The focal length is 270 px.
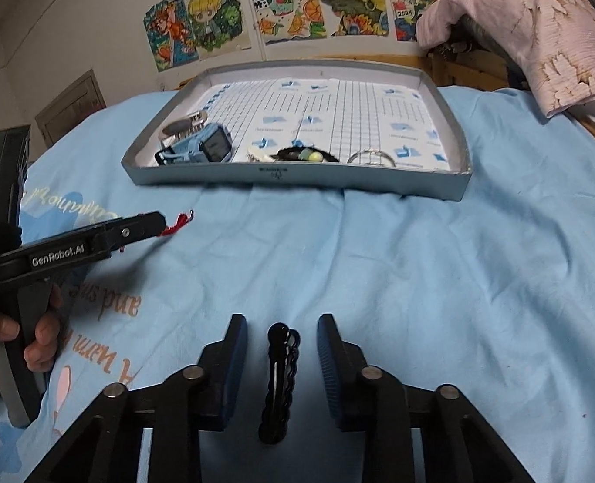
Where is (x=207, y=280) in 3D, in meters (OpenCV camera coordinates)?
(-0.056, 0.024, 0.159)

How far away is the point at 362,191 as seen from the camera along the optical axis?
0.697 feet

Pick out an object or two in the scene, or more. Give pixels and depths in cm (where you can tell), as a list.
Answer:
- black wavy hair clip (279, 384): 10.7 cm
- tray (290, 176): 21.7 cm
- bracelet (179, 223)

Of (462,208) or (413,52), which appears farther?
(413,52)

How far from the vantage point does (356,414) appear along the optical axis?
0.063 metres

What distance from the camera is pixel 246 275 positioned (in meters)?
0.159

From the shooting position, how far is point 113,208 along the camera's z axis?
0.246 metres

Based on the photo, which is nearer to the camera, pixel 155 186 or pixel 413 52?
pixel 155 186

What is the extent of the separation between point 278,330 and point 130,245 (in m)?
0.164

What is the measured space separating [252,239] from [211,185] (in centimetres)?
9.9

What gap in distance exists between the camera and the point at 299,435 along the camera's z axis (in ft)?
0.295

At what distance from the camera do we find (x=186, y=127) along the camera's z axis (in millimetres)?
256

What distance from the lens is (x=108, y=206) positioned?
247 millimetres

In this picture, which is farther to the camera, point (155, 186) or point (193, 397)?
point (155, 186)

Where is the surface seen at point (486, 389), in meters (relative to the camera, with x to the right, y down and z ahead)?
(0.084, 0.062, 0.081)

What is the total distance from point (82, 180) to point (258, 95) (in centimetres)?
26.5

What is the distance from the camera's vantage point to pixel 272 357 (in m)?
0.115

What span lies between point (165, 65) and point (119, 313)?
4.438 feet
